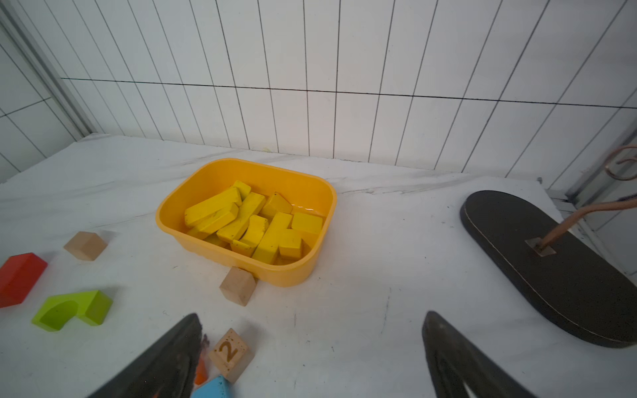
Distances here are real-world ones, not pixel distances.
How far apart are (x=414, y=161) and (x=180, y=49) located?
527 millimetres

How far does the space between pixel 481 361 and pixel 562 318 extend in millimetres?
303

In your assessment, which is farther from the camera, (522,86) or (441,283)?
(522,86)

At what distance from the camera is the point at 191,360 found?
88mm

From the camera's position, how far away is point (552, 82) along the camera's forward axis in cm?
33.5

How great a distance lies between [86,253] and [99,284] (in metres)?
0.053

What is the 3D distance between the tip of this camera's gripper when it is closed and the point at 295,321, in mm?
198

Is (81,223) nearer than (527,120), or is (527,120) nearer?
(527,120)

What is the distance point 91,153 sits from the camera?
1.868 ft

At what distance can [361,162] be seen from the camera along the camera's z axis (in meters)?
0.494

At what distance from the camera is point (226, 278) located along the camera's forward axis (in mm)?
280

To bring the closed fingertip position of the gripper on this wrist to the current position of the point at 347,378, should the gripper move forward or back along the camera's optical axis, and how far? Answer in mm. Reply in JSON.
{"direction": "forward", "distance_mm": 135}

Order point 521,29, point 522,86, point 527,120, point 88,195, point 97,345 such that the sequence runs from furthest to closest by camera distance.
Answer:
point 88,195 > point 527,120 > point 522,86 > point 521,29 > point 97,345

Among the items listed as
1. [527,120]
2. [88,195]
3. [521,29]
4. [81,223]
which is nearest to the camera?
[521,29]

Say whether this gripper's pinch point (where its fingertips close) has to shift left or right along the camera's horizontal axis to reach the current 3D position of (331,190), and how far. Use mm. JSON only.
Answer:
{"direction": "right", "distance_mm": 32}

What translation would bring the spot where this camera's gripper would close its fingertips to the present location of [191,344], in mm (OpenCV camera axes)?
(-47, 3, -8)

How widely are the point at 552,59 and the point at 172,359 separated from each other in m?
0.523

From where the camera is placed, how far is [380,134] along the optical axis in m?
0.455

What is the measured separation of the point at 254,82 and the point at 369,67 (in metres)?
0.225

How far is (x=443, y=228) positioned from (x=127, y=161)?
688 mm

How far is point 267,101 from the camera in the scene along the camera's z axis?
472mm

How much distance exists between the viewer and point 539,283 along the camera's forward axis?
0.892ft

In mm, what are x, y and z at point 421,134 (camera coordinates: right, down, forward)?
(219, -115, 434)

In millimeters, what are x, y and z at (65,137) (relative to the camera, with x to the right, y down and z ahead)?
(-677, -158, 618)

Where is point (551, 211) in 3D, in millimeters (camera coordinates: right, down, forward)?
(407, 21, 374)

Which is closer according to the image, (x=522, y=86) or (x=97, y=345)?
(x=97, y=345)

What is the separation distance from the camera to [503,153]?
0.417 metres
